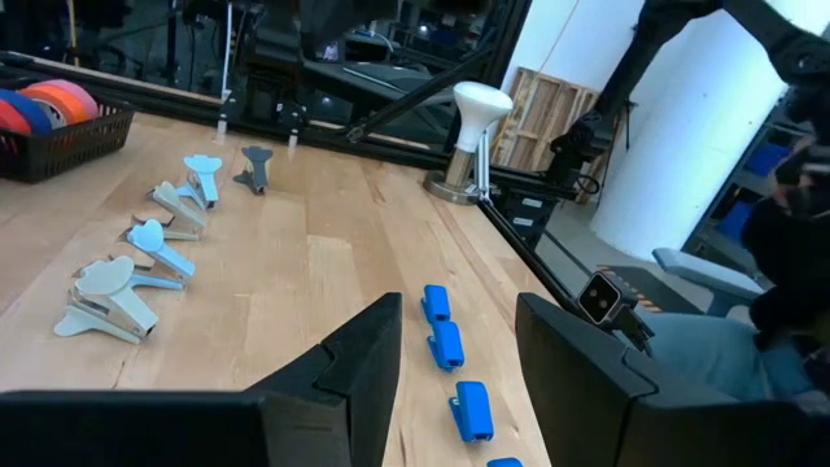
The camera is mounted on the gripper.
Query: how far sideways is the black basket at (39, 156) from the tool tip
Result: Left by 14 in.
